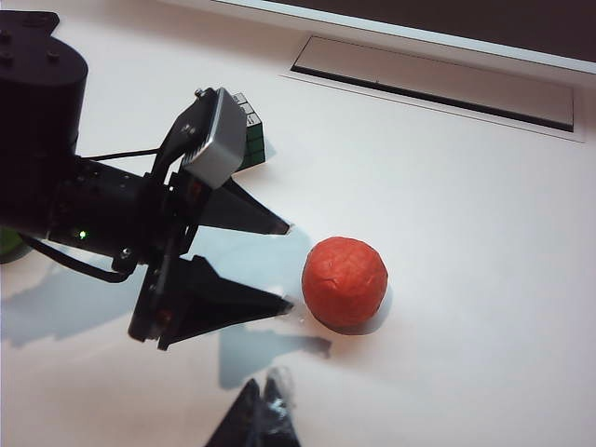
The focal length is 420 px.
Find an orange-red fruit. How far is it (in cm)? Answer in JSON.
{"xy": [345, 274], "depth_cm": 32.3}
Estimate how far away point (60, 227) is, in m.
0.250
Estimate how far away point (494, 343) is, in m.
0.361
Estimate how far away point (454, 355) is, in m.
0.355
